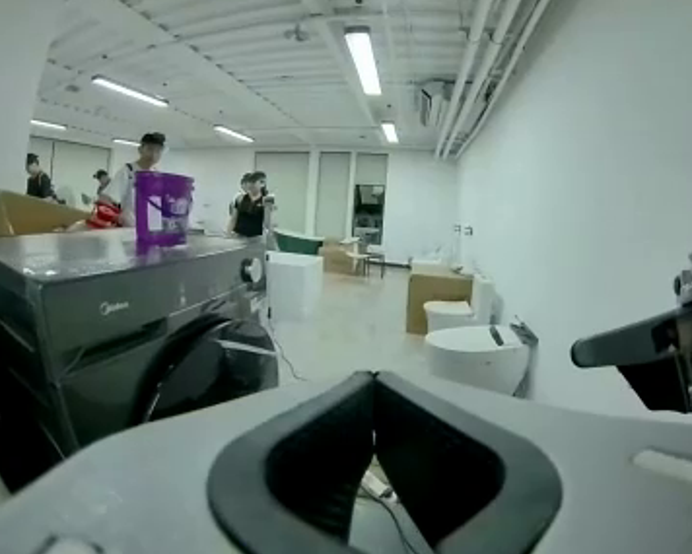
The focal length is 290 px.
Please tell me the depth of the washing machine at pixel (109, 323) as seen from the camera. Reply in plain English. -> Seen from the camera, the washing machine at pixel (109, 323) lies at a depth of 14.6 inches.
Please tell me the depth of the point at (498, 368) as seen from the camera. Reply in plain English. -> Seen from the camera, the point at (498, 368) lies at a depth of 63.1 inches.
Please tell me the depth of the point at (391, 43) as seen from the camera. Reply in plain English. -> Seen from the camera, the point at (391, 43) lies at a depth of 75.9 inches.
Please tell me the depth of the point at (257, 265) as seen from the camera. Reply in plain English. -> Seen from the camera, the point at (257, 265) lies at a depth of 29.7 inches.
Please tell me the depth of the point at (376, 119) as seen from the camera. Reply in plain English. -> Seen from the camera, the point at (376, 119) lies at a depth of 152.4 inches.
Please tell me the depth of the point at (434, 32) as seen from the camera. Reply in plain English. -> Seen from the camera, the point at (434, 32) lies at a depth of 74.0 inches.
